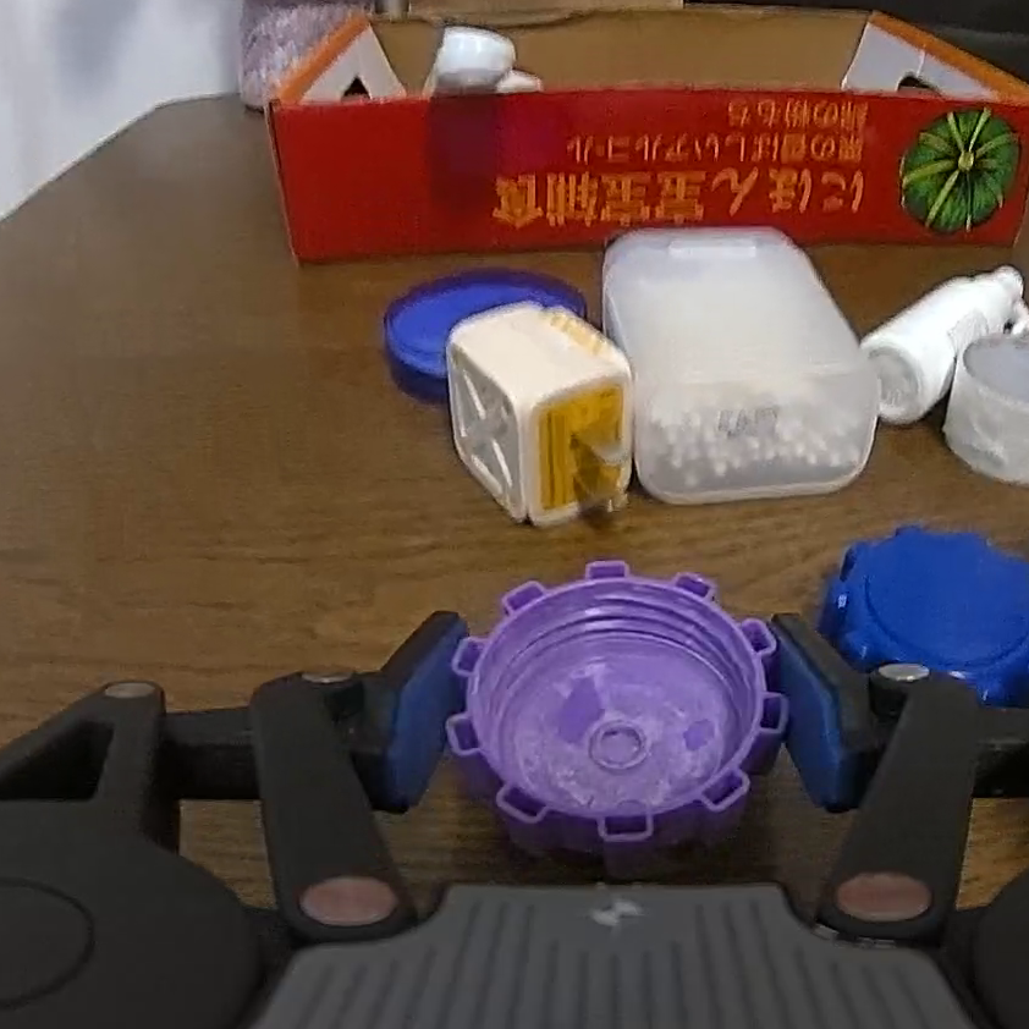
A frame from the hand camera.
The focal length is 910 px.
> If the camera had to dodge the blue lid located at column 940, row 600, which way should it dodge, right or left?
left
> If you packed items into a bag while scanning the picture left to right, would the blue lid go in after the purple cap located at column 621, row 716?
yes
